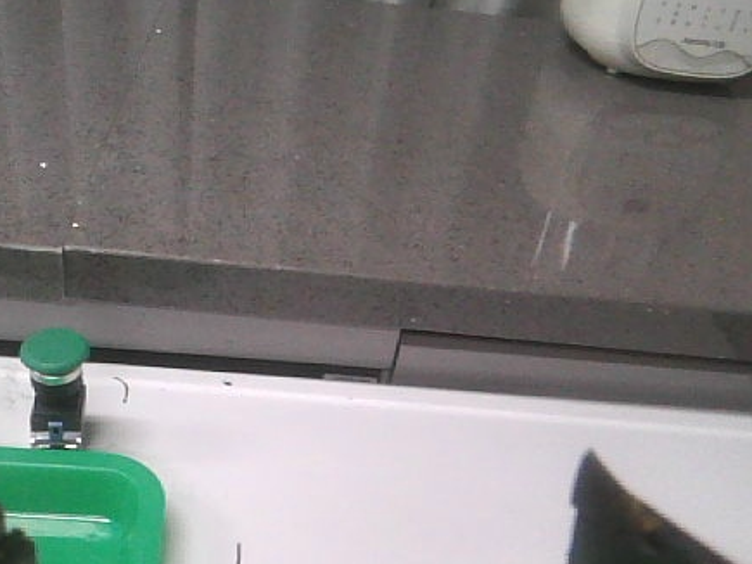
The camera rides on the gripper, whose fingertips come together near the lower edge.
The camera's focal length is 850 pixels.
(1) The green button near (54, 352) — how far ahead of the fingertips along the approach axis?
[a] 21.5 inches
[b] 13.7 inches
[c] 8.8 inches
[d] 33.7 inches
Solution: [b] 13.7 inches
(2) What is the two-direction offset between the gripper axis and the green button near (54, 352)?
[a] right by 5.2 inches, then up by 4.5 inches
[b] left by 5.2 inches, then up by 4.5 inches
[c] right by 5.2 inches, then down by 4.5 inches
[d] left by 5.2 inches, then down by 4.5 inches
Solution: [d] left by 5.2 inches, then down by 4.5 inches
